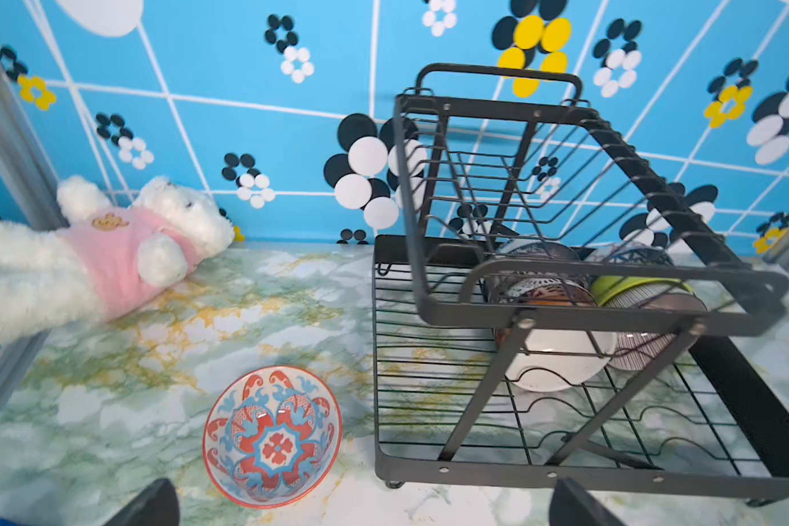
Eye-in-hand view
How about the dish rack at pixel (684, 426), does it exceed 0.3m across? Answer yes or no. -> Yes.
